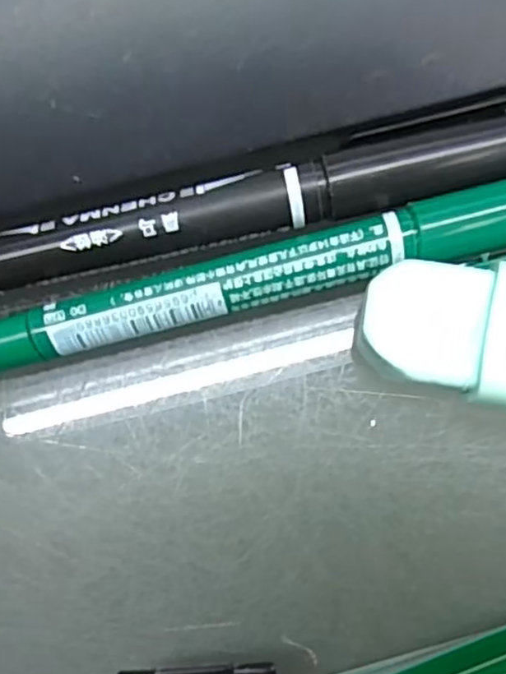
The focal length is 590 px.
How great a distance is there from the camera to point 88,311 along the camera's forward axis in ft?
0.355

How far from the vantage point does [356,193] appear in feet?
0.362

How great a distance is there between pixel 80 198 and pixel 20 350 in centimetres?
2.8

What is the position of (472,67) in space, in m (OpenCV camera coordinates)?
(0.037, -0.042, 0.111)

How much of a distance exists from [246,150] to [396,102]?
27 millimetres

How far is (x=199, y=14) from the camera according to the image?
0.108 meters

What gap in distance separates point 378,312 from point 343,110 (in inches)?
1.35

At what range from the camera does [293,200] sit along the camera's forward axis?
11.0cm

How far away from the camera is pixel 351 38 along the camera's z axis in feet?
0.359

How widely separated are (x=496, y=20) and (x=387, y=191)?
0.096 feet

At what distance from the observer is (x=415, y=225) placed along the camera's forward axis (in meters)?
0.107

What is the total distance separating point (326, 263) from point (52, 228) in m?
0.047

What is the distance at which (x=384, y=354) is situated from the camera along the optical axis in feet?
0.332

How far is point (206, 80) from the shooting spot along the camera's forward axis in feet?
0.362

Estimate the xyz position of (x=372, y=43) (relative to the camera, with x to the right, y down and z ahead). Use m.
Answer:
(0.020, -0.044, 0.110)

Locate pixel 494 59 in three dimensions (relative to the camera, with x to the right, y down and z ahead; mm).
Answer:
(40, -43, 110)

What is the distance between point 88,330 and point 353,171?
0.172ft

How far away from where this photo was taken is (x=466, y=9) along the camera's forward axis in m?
0.109
